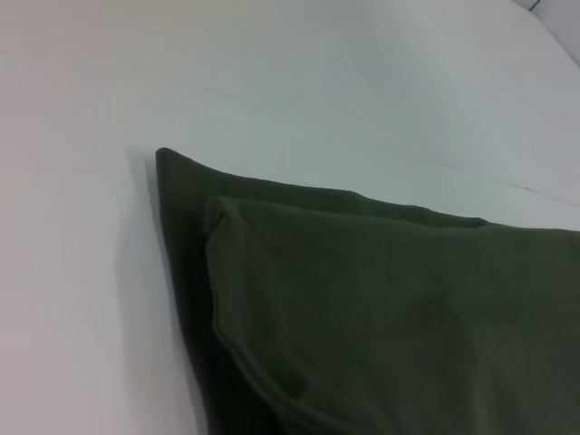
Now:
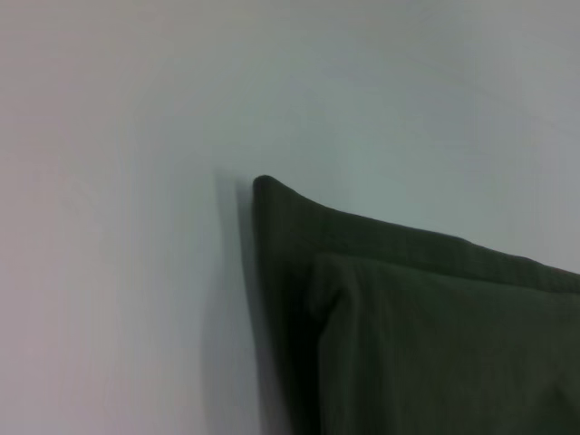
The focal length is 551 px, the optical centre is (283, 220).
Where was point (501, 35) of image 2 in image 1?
[468, 111]
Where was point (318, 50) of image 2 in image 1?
[303, 153]
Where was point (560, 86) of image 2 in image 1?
[529, 150]
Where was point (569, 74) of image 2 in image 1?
[537, 137]
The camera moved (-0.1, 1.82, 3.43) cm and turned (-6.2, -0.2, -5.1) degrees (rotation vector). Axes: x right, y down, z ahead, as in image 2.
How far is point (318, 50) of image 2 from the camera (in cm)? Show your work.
Match in image 1: (303, 153)
Lens distortion: small
Without the rotation = (303, 153) rotated by (6.2, 0.2, 5.1) degrees = (314, 94)
Shift in y = 94 − 50 = 44 px
Pixels from centre = 94 − 220 = -126 px
Depth = (focal length × move down − pixels from centre × move ahead) ÷ shift = (551 × 1.82 − (-126) × 3.43) ÷ 44 = (1002.82 − (-432.18)) ÷ 44 = 1435 ÷ 44 = 32.6 cm
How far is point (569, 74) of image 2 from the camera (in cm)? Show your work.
Match in image 1: (537, 137)
Lens distortion: small
Without the rotation = (537, 137) rotated by (6.2, 0.2, 5.1) degrees = (554, 98)
Shift in y = 98 − 74 = 24 px
Pixels from centre = 98 − 220 = -122 px
Depth = (focal length × move down − pixels from centre × move ahead) ÷ shift = (551 × 1.82 − (-122) × 3.43) ÷ 24 = (1002.82 − (-418.46)) ÷ 24 = 1421.28 ÷ 24 = 59.2 cm
